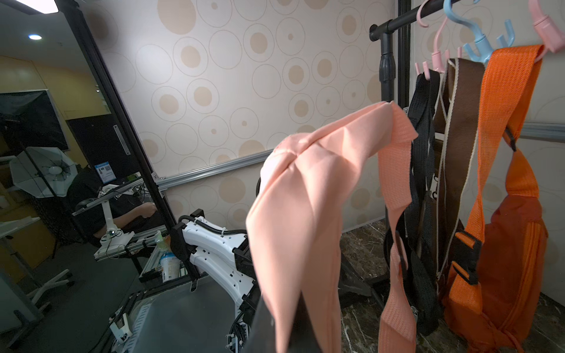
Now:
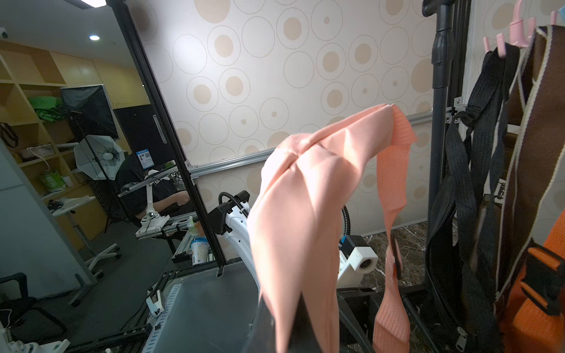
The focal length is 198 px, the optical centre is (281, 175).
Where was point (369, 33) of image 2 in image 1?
[328, 49]
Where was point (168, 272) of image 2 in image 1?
[135, 293]
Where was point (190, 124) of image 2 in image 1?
[156, 134]
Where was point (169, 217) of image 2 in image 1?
[133, 233]
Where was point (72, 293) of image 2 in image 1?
[11, 334]
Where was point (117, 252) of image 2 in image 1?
[70, 279]
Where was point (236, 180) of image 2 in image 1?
[208, 190]
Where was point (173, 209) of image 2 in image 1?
[138, 224]
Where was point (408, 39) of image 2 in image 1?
[362, 56]
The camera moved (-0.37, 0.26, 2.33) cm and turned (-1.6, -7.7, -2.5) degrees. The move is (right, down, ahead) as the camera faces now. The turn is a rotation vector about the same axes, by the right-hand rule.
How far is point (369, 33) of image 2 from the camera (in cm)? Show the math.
Match in image 1: (328, 49)
Lens distortion: small, but non-square pixels can throw off triangulation
Depth ≈ 64.5 cm
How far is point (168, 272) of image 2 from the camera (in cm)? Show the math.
Match in image 1: (135, 293)
Lens distortion: small, but non-square pixels can throw off triangulation
Depth ≈ 90.6 cm
